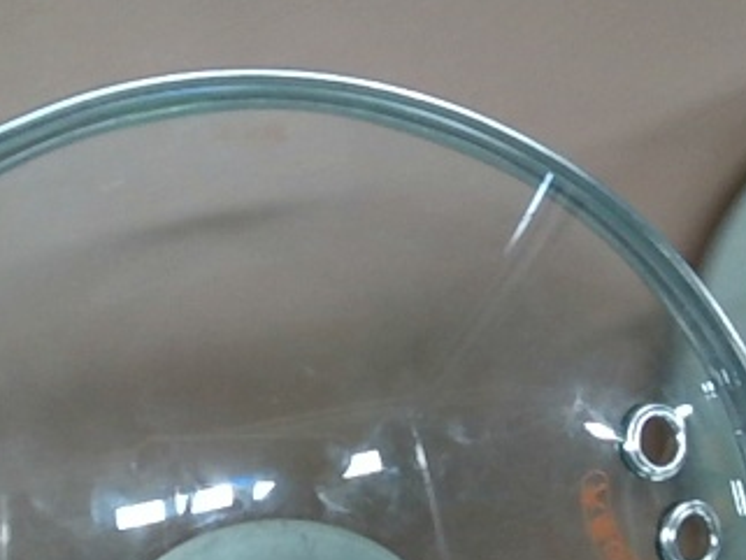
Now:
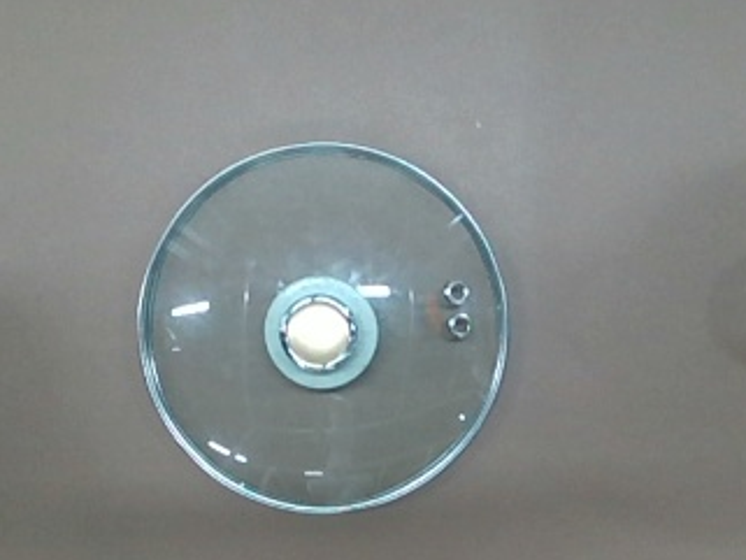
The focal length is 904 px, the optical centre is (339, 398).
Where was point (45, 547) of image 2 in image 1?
out of view
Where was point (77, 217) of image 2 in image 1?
out of view
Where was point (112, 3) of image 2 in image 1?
out of view
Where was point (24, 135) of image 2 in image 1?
out of view
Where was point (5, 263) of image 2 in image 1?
out of view
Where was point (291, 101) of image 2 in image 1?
out of view
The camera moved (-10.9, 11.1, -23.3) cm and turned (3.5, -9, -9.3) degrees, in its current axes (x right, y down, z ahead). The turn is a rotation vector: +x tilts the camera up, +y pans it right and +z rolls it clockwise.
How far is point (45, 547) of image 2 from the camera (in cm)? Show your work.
Same point in image 1: out of view, so can't triangulate
Depth: about 61.0 cm
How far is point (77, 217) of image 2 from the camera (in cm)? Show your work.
Same point in image 1: out of view, so can't triangulate
Depth: about 58.8 cm
